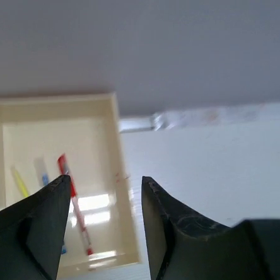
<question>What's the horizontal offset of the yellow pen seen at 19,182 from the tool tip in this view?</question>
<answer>Around 13.1 centimetres left.</answer>
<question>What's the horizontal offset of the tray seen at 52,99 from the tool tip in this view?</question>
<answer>Around 7.8 centimetres left.</answer>
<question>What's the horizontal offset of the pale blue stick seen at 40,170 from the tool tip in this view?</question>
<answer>Around 10.4 centimetres left.</answer>
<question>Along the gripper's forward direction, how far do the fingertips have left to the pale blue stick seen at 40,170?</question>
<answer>Around 13.0 centimetres to go.</answer>
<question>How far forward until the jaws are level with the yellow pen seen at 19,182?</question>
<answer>Looks like 11.0 centimetres.</answer>
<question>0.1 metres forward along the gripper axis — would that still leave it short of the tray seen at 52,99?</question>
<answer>yes</answer>
